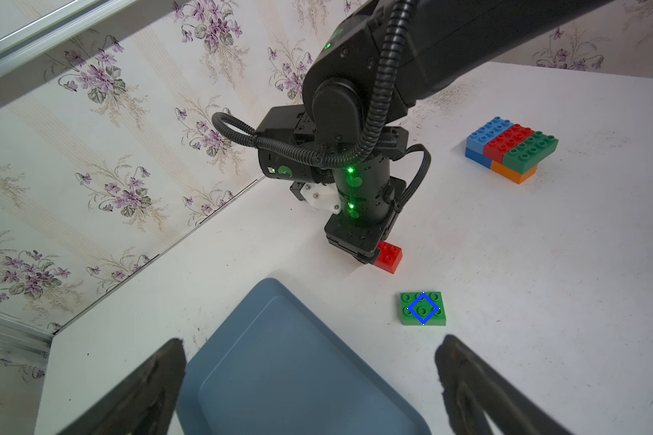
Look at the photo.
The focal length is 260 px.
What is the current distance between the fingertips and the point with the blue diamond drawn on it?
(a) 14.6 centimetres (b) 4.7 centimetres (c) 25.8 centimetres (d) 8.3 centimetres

(c)

